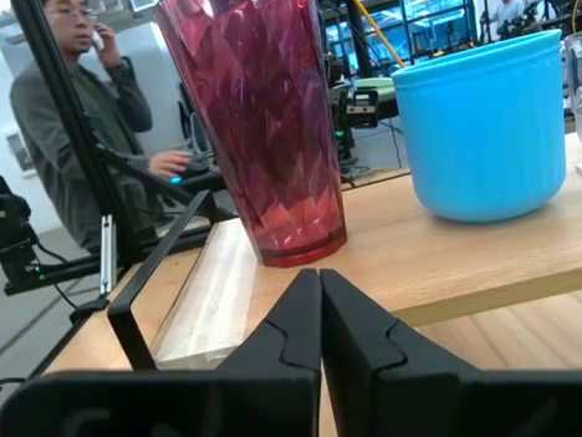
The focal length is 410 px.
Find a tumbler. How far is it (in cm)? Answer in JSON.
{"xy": [240, 32], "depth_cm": 19.9}
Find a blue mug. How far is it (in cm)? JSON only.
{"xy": [478, 95], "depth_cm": 19.5}
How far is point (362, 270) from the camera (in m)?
0.219
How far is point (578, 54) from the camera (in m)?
0.245
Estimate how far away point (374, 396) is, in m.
0.062
